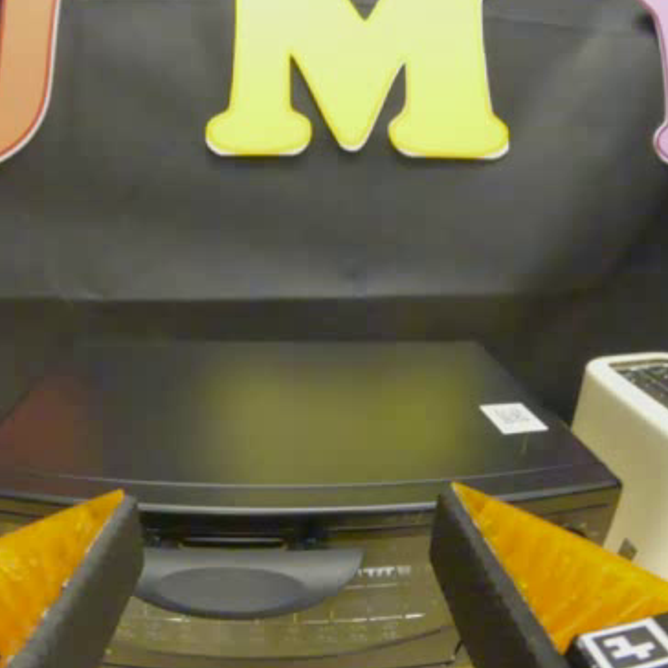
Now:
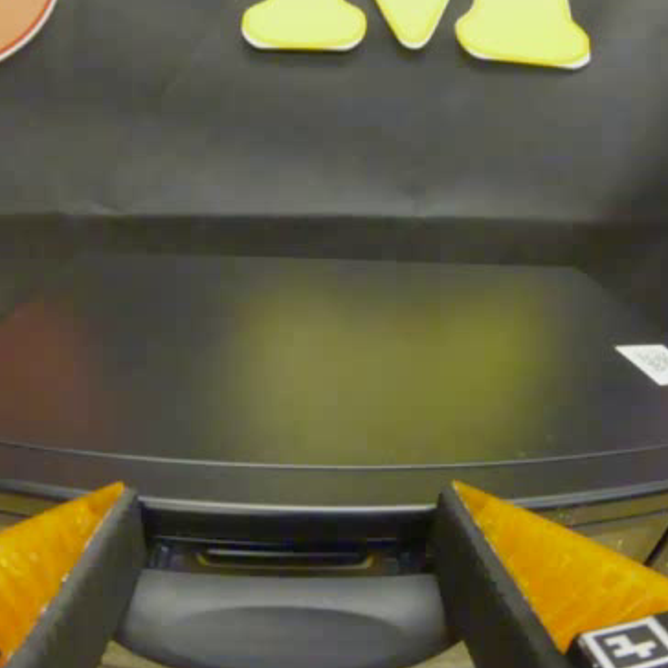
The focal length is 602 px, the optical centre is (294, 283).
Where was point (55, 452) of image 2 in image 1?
[71, 478]
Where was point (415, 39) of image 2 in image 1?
[353, 142]
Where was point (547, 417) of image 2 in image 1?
[414, 457]
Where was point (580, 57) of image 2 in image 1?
[500, 148]
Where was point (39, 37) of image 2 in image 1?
[32, 143]
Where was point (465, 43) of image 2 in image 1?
[396, 143]
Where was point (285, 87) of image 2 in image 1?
[243, 187]
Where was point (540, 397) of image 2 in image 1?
[412, 443]
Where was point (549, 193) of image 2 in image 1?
[471, 270]
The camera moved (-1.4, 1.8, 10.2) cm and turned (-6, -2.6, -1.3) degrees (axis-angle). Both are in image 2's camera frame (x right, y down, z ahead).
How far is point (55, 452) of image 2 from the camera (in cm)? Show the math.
Match in image 1: (71, 478)
Lens distortion: too large to triangulate
Depth ≈ 16.0 cm
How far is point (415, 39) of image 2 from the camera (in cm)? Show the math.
Match in image 1: (353, 142)
Lens distortion: too large to triangulate
Depth ≈ 49.9 cm
